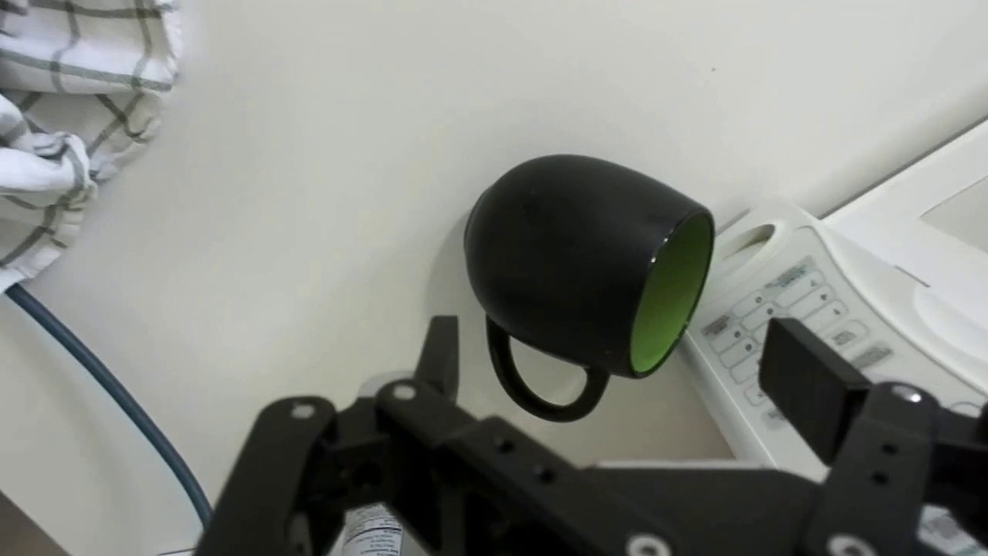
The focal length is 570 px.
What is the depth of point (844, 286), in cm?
25.3
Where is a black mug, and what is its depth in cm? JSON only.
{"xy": [588, 240], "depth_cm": 24.4}
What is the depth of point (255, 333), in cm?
37.3
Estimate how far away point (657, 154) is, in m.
0.33
